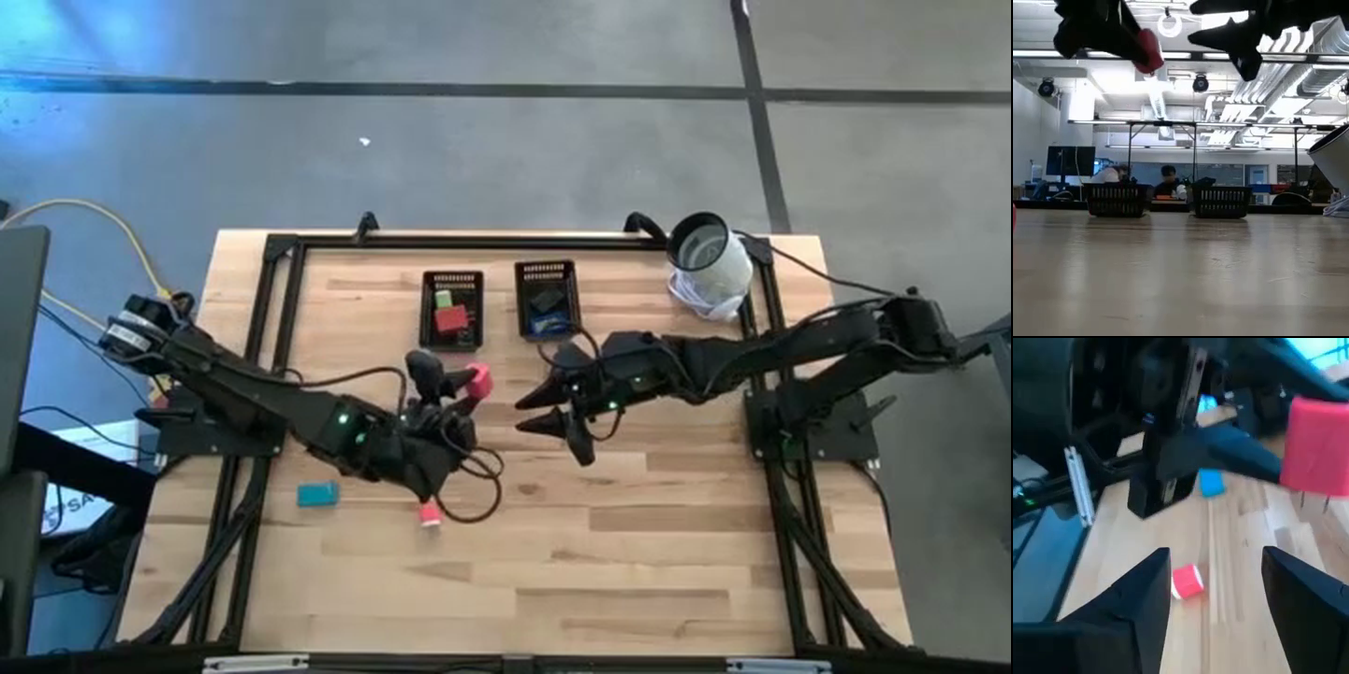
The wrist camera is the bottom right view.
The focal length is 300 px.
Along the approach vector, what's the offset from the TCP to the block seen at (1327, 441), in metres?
about 0.027 metres
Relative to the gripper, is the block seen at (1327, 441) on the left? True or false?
false
